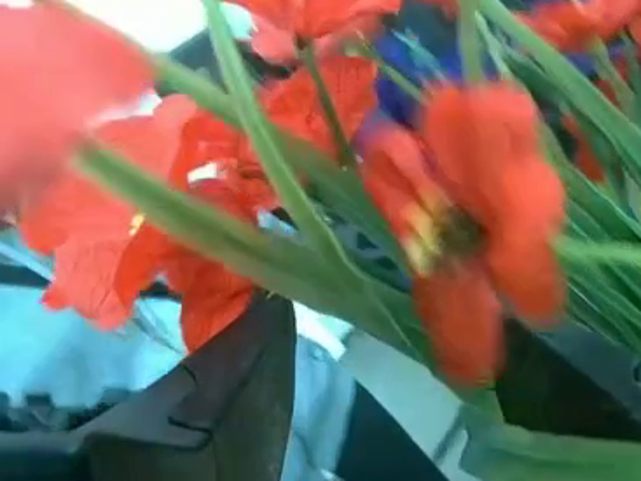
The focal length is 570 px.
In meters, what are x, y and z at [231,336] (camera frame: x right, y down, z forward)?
(-0.013, 0.014, 0.084)

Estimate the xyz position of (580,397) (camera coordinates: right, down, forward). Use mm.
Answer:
(33, 20, 71)

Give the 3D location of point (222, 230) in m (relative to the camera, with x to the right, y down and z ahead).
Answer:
(-0.017, -0.002, 0.100)

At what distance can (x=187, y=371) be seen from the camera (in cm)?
7.3

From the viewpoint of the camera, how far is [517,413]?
90 mm

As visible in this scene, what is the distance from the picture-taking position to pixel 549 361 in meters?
0.079

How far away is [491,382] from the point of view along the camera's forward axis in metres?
0.094

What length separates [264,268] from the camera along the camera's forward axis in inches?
4.02

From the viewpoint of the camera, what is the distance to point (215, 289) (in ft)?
0.342

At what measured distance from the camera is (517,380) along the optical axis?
89 millimetres

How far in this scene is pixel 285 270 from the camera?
0.102 m

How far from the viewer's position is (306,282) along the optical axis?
103 millimetres
